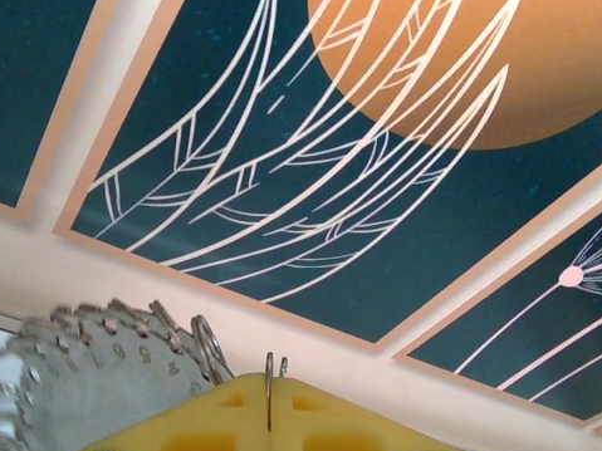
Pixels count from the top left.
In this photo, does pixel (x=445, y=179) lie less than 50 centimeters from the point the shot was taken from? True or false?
true
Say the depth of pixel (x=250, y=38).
around 28.7 centimeters
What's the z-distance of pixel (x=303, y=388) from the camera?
around 8.4 centimeters
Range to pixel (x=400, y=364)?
around 53.1 centimeters
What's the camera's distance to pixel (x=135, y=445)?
around 6.5 centimeters
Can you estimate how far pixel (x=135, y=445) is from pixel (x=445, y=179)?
around 33.8 centimeters
